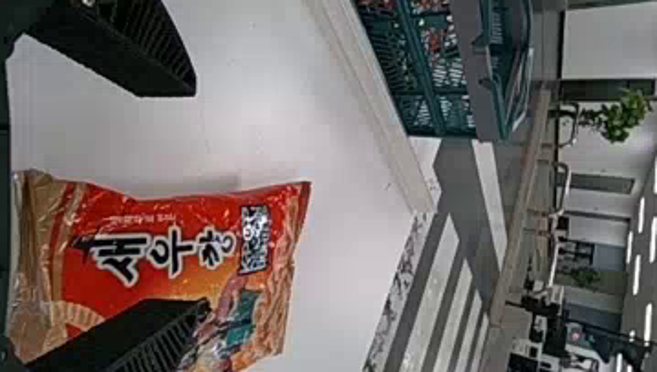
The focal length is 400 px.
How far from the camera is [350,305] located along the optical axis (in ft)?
1.84

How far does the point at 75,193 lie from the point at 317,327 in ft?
1.15

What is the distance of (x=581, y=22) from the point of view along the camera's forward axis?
8784 mm

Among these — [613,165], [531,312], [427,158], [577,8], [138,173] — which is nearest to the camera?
[138,173]

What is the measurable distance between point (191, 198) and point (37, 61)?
11.2 centimetres

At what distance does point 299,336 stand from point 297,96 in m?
0.28

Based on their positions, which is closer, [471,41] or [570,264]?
[471,41]

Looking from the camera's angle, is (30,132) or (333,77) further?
(333,77)

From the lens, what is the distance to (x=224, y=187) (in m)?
0.35

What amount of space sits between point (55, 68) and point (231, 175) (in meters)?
0.15

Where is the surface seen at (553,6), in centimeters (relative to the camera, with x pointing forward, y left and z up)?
(820.7, -472.5, 376.8)

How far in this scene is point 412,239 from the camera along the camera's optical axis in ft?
9.24

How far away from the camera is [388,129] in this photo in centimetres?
54.7

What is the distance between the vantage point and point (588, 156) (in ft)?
38.27

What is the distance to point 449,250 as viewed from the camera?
3.64 meters

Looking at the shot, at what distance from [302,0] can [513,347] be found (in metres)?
9.06

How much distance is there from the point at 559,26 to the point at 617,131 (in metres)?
3.22

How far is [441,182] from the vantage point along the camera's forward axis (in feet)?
10.52

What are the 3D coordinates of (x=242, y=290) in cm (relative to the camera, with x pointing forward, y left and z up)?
(29.7, 6.4, -7.8)

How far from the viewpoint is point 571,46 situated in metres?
9.30

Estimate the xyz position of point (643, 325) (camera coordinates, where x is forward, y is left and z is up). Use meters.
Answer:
(8.823, -7.323, -3.241)

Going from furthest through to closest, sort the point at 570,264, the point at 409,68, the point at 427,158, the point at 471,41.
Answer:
the point at 570,264
the point at 427,158
the point at 409,68
the point at 471,41

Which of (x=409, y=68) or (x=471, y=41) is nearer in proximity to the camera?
(x=471, y=41)
